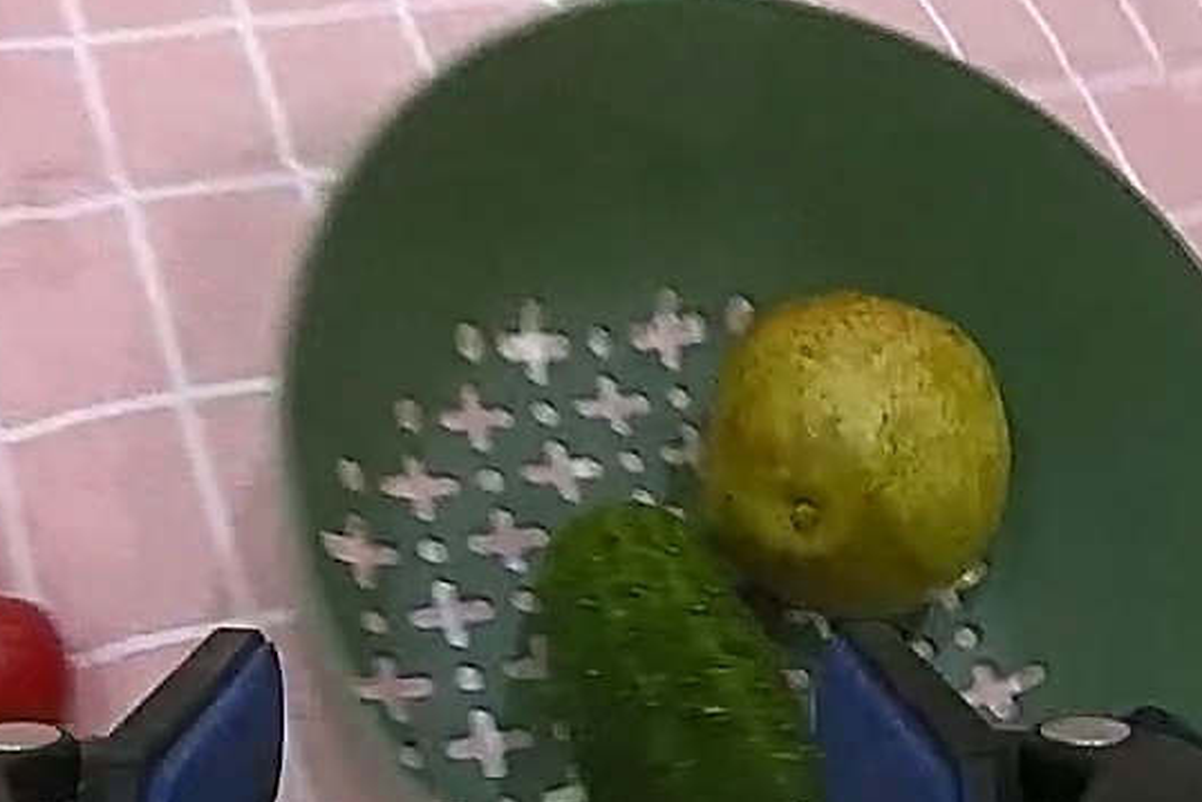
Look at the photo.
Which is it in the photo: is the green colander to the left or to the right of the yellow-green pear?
right
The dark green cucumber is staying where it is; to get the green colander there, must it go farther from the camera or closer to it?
closer
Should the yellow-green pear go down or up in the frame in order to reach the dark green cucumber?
down
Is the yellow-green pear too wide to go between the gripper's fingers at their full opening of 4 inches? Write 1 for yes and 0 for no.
0
